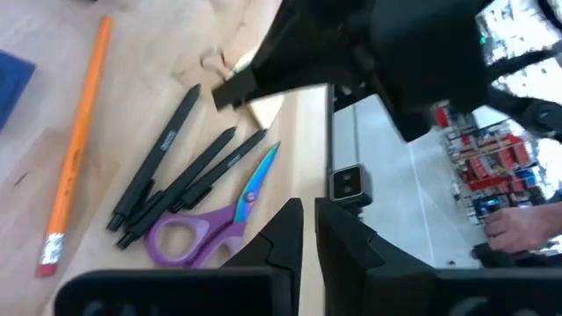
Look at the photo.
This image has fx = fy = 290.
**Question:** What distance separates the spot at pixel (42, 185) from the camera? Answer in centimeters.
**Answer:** Roughly 15 centimeters.

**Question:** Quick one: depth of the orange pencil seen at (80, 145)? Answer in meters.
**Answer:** I'd estimate 0.17 meters.

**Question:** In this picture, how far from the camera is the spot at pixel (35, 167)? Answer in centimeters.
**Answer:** That's 15 centimeters.

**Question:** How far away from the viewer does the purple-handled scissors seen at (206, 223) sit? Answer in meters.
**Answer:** The camera is 0.21 meters from the purple-handled scissors seen at (206, 223).

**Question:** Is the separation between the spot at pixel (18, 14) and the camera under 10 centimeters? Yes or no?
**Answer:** no

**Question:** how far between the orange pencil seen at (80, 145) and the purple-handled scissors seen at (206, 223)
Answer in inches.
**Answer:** Around 4 inches.

